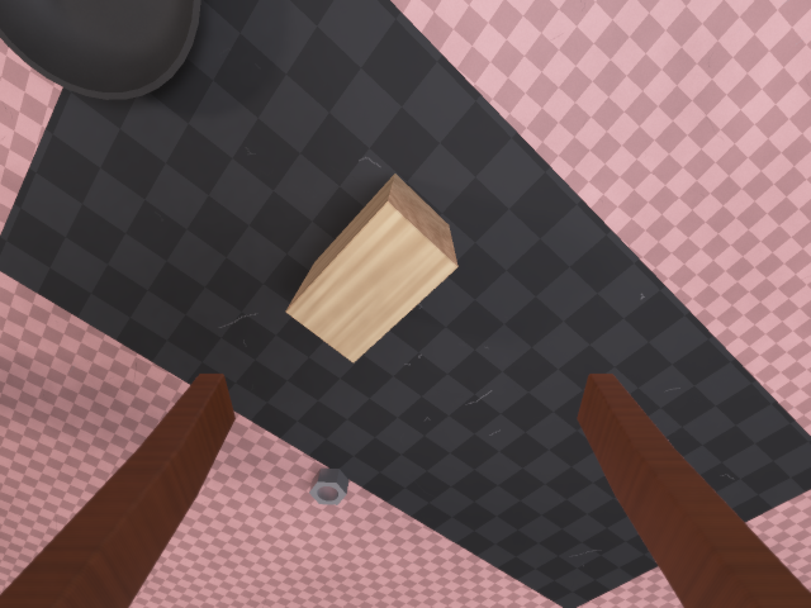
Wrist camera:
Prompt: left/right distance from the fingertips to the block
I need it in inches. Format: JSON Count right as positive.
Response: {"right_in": -0.5}

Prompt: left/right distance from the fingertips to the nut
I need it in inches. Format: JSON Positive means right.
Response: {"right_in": -2.4}

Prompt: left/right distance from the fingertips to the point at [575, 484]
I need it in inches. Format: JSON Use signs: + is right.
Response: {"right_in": 5.3}

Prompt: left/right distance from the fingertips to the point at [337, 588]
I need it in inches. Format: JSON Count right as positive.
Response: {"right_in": -2.6}

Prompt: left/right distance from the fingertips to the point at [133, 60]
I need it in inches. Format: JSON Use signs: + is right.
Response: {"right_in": -5.2}

